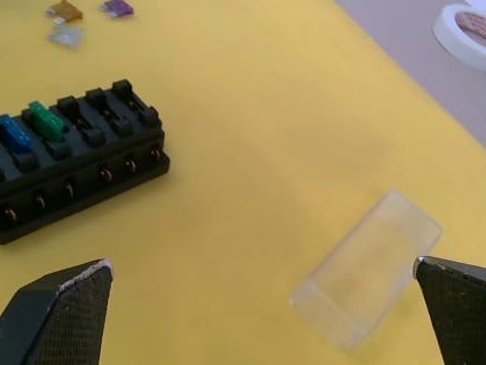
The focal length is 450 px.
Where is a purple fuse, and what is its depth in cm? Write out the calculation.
Position in the image: (116, 7)
Endpoints: (102, 10), (129, 4)
Apparent size = sqrt((129 - 102)**2 + (10 - 4)**2) = 28 px
True size ~ 1.9 cm
Distance from the camera = focal length * true size / apparent size = 450 * 1.9 / 28 = 30.5 cm
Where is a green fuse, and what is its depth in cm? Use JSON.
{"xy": [45, 122], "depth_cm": 19.2}
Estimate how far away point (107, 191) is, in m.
0.211
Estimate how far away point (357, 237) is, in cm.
24.4
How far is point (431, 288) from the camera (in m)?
0.097
